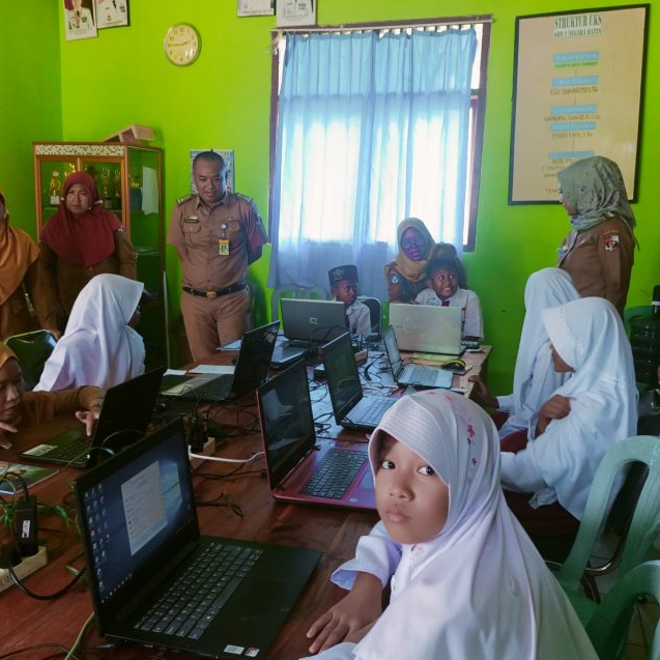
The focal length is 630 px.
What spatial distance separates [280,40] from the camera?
4439 millimetres

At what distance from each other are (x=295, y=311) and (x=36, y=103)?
10.2 feet

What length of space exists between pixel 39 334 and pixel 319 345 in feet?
4.19

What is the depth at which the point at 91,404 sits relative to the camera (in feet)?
7.01

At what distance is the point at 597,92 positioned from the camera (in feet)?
12.7

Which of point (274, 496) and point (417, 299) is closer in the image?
point (274, 496)

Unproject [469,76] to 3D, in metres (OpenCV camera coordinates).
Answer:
(0.90, -1.63, 4.03)

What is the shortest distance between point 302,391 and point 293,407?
93mm

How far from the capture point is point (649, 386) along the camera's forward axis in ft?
11.4

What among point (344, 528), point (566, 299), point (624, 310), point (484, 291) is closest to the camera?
point (344, 528)

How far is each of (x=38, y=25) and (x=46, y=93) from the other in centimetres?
49

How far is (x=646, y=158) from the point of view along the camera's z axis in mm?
3848

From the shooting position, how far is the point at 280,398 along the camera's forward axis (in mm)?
1601

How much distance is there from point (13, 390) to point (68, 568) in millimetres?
937

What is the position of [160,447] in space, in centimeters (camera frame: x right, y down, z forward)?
(-31, 21, 114)

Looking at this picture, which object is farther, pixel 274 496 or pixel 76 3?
pixel 76 3

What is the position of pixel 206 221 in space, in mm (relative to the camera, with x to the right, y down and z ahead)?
(-827, -729, 4204)

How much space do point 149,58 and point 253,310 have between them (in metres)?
2.08

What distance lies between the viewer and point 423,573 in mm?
878

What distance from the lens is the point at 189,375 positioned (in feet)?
8.71

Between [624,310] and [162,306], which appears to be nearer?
[624,310]

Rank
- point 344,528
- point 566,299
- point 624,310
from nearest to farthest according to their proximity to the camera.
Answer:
point 344,528 → point 566,299 → point 624,310

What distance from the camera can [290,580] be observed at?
3.76 feet
